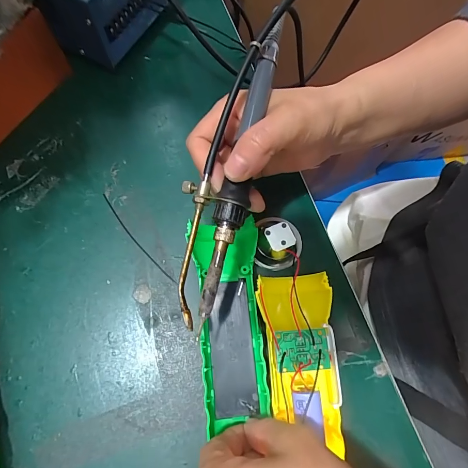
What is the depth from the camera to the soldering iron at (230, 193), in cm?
19.2
